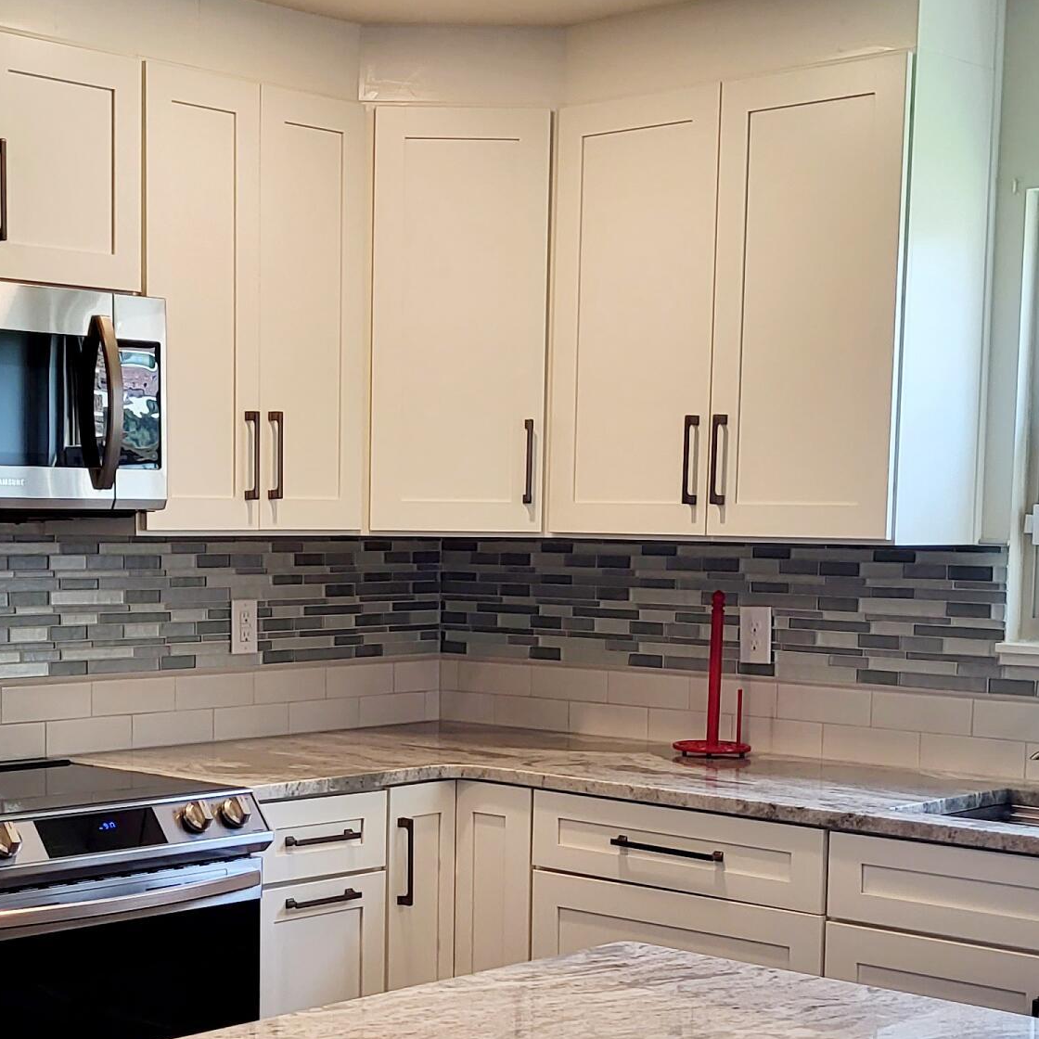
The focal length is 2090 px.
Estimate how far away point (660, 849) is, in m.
3.916
